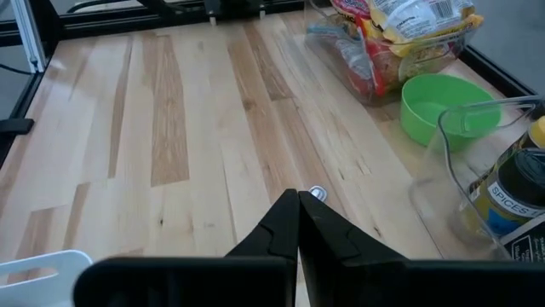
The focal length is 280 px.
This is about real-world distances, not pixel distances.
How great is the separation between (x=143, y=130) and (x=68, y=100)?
0.156m

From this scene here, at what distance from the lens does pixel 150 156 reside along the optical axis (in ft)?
1.183

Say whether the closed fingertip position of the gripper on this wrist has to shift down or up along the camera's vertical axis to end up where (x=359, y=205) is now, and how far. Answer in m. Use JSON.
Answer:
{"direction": "down", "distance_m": 0.038}

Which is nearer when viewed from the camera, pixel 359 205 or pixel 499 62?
pixel 359 205

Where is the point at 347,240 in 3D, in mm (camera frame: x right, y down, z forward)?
(18, 20, 66)

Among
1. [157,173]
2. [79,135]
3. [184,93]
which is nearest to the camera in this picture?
[157,173]

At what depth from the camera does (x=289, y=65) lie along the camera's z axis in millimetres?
492

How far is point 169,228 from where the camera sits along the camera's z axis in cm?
29.7

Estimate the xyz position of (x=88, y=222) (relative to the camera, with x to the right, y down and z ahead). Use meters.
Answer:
(-0.204, 0.072, 0.302)

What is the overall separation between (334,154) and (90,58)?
19.00 inches

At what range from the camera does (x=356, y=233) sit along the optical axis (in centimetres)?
7.0

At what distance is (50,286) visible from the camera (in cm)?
22.5

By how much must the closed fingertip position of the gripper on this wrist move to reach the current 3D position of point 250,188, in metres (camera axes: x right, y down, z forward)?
(-0.038, 0.020, 0.219)

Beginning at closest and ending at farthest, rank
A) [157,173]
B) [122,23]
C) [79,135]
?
[157,173] < [79,135] < [122,23]

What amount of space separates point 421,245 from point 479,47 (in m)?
0.414

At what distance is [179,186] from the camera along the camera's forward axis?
0.332m

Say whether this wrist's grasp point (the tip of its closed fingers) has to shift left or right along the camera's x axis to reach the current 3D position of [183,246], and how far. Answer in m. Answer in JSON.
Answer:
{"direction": "left", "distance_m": 0.104}

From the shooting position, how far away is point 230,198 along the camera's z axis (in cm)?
32.1

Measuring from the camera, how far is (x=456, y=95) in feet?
1.305

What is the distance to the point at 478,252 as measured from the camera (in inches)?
10.88

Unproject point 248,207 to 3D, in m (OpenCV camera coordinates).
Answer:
(-0.029, 0.058, 0.313)

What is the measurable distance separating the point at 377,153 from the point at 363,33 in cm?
17.5

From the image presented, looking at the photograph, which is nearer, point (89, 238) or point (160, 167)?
point (89, 238)

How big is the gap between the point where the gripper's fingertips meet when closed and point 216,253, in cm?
20.1

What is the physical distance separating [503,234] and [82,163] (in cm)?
47.3

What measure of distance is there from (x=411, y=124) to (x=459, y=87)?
10.5 cm

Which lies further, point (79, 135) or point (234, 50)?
point (234, 50)
